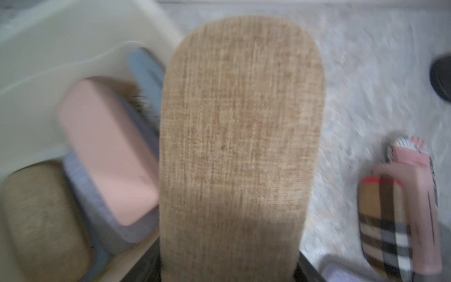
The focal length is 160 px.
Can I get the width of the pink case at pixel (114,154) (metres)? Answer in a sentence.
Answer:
The pink case at pixel (114,154) is approximately 0.074 metres in width.
